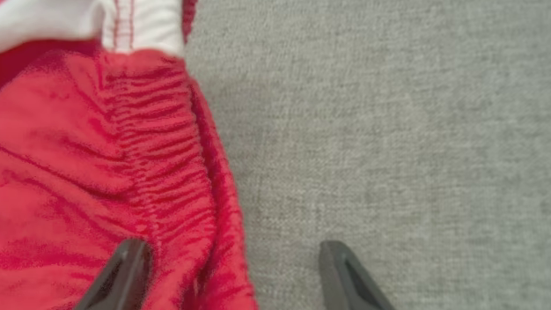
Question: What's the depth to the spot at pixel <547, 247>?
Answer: ~88 mm.

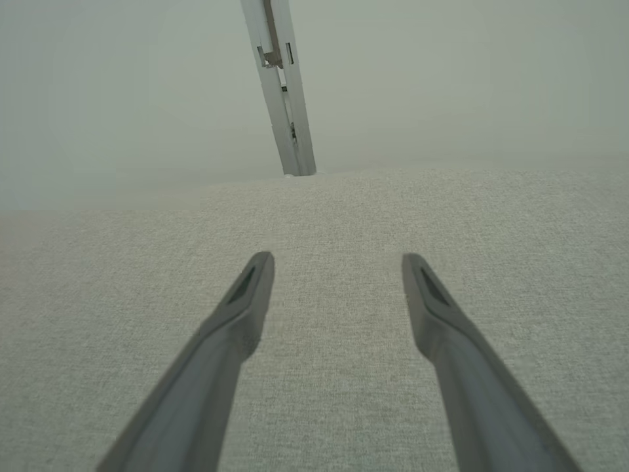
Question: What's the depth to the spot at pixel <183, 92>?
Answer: ~671 mm.

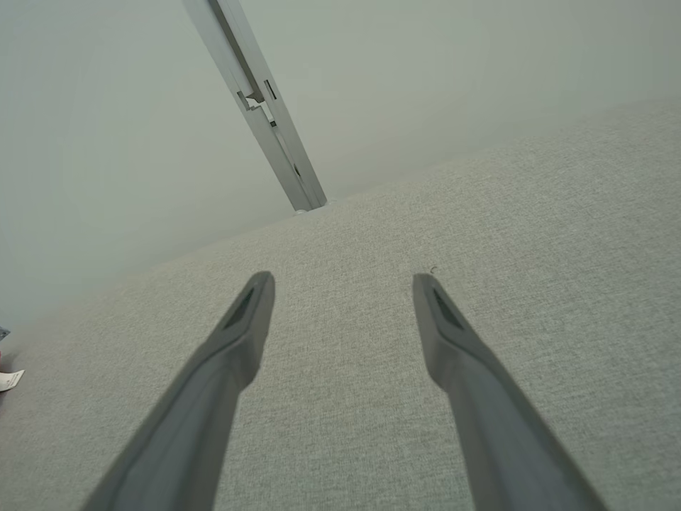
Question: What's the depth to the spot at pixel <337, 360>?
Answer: ~235 mm.

